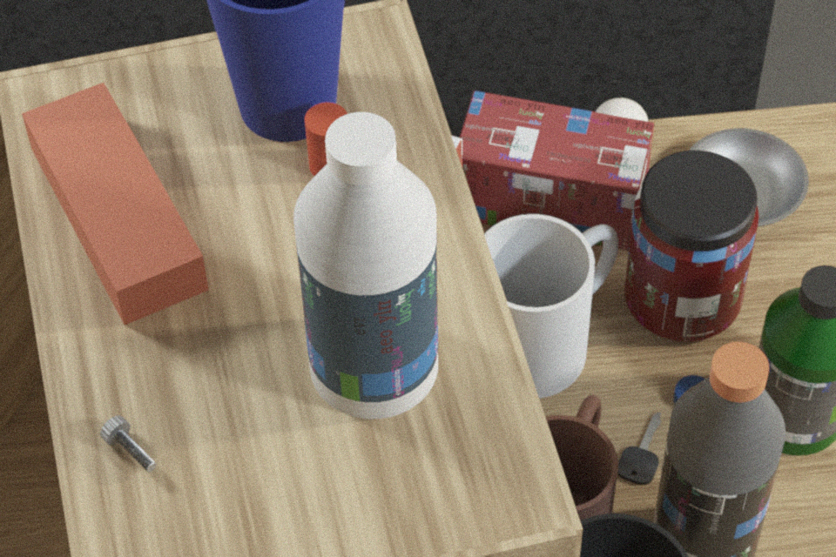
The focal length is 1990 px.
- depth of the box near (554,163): 51.8 inches
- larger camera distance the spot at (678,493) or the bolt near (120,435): The spot at (678,493)
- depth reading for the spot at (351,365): 36.9 inches
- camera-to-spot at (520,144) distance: 52.2 inches
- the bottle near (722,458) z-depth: 42.7 inches
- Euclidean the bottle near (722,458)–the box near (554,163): 11.8 inches
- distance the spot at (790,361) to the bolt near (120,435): 16.9 inches
